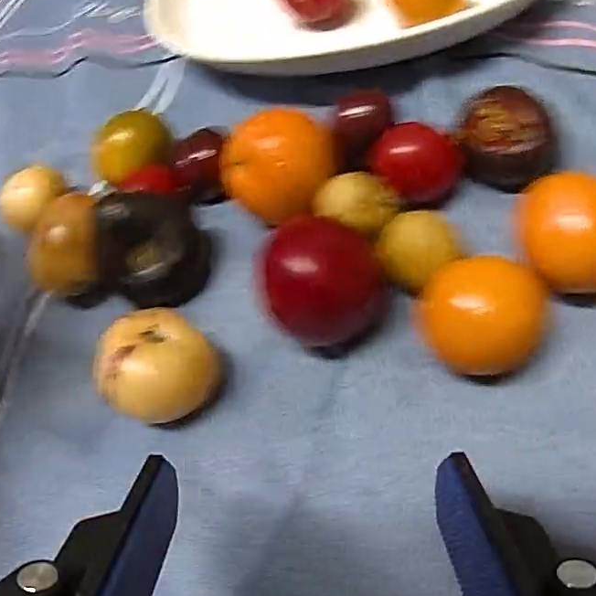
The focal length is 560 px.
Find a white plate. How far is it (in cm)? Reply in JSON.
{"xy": [211, 5], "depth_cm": 31.3}
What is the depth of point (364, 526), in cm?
15.2
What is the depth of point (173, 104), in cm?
28.5
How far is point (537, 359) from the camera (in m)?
0.16
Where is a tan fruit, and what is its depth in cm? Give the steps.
Position in the image: (155, 367)
Edges: (111, 324), (196, 409)
Apparent size = sqrt((196 - 111)**2 + (409 - 324)**2) = 120 px
True size ~ 3.9 cm
Depth = focal length * true size / apparent size = 560 * 3.9 / 120 = 18.2 cm
